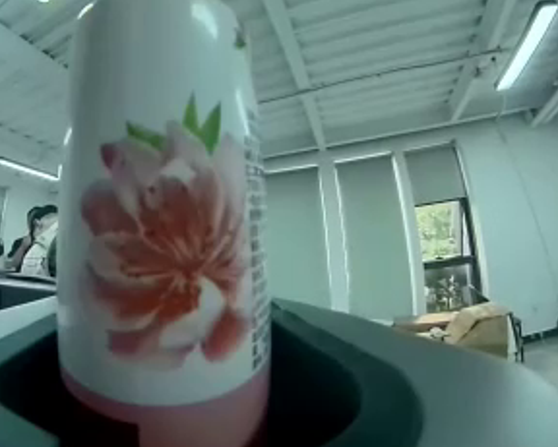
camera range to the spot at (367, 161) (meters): 4.0
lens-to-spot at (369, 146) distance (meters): 3.9
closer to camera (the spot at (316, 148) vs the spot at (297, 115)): spot at (297, 115)
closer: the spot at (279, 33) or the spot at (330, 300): spot at (279, 33)
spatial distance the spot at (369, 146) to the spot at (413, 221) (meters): 1.1
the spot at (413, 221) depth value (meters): 3.8
